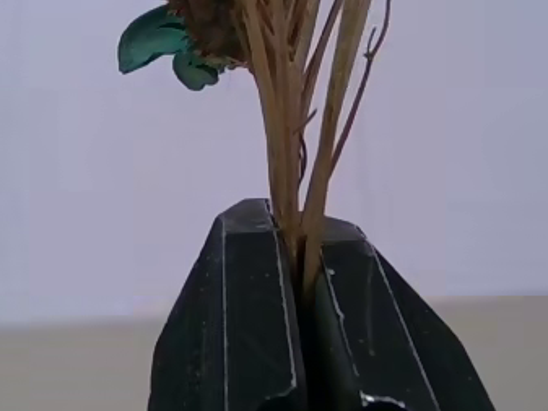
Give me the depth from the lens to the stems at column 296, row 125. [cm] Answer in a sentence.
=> The depth of the stems at column 296, row 125 is 8.5 cm.
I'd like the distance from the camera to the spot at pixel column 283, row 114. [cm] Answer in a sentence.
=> The depth of the spot at pixel column 283, row 114 is 8.4 cm.
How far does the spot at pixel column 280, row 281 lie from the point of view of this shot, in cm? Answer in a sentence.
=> The distance between the lens and the spot at pixel column 280, row 281 is 7.1 cm.
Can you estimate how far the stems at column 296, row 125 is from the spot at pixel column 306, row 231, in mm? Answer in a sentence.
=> The segment joining the spot at pixel column 306, row 231 and the stems at column 296, row 125 has a length of 15 mm.
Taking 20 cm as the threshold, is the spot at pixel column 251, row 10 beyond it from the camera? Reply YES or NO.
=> NO.
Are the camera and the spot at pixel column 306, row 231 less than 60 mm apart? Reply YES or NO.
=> NO.
